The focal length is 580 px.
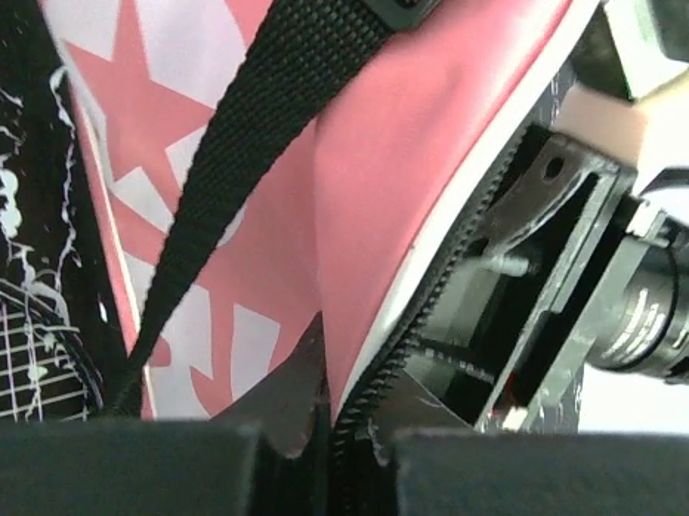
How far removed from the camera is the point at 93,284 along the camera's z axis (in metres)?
0.28

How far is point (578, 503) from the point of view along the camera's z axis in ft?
0.10

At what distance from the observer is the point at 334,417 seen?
0.281ft

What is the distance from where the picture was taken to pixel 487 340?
0.19 meters

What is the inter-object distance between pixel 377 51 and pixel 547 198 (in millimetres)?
99

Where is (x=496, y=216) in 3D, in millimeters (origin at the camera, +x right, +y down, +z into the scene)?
(47, -13, 177)

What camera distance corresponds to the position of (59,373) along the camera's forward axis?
10.57 inches

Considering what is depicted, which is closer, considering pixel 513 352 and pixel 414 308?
pixel 414 308

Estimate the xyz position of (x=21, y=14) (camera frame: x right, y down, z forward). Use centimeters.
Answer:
(-13.8, -10.4, 24.3)

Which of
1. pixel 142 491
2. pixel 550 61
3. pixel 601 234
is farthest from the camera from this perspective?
pixel 601 234

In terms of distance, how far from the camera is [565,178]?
0.17 m

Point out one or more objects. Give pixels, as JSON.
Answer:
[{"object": "pink case", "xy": [218, 185]}]

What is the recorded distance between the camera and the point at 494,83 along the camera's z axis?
2.76 inches

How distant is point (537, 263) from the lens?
0.578 ft

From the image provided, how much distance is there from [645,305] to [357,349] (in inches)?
5.87

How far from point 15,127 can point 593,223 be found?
0.23 meters

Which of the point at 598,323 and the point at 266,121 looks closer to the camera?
the point at 266,121

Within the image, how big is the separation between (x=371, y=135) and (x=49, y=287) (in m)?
0.23
